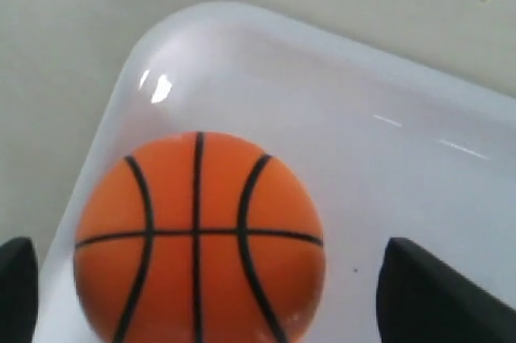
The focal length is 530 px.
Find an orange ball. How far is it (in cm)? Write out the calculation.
Location: (201, 256)
Opposite edges: (100, 339), (299, 182)
Span in pixels = √((299 - 100)² + (339 - 182)²) = 253 px
Actual span ≈ 5.3 cm
Depth = focal length · actual span / span in pixels = 530 · 5.3 / 253 = 11.1 cm
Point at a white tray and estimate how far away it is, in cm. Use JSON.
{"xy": [401, 148], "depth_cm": 14.6}
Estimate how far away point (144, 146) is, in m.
0.122
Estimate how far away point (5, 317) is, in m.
0.102
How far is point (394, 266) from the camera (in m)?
0.112
